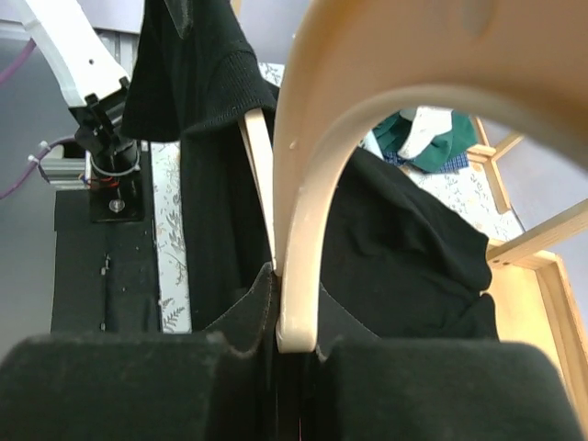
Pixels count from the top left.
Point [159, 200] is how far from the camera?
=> Point [159, 200] sits about 539 millimetres away.
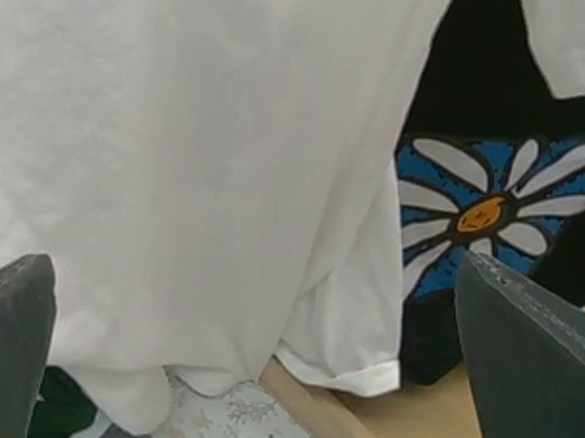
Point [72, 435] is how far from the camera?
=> Point [72, 435] sits about 564 millimetres away.
